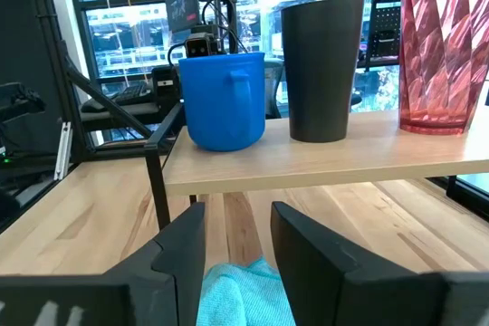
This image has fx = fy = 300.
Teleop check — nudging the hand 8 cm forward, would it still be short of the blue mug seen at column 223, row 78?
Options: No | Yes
Yes
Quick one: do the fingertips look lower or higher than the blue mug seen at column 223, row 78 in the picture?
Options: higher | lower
lower
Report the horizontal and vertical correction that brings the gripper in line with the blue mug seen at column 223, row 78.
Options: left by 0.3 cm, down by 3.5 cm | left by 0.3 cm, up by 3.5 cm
left by 0.3 cm, up by 3.5 cm
